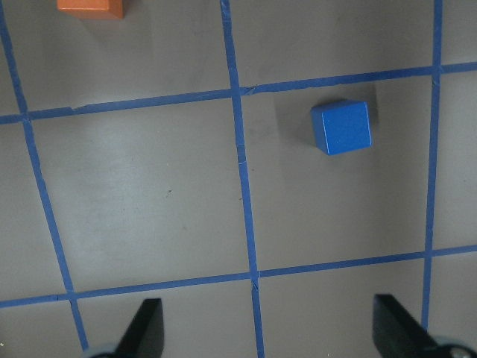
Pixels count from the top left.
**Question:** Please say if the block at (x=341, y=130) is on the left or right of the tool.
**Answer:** Right.

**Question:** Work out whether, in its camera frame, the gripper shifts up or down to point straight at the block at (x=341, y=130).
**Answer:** Up.

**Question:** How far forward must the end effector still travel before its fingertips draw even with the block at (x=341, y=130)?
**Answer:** About 0.220 meters.

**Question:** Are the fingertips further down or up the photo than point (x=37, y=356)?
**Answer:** Up.

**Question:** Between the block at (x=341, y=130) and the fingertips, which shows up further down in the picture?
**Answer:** The fingertips.

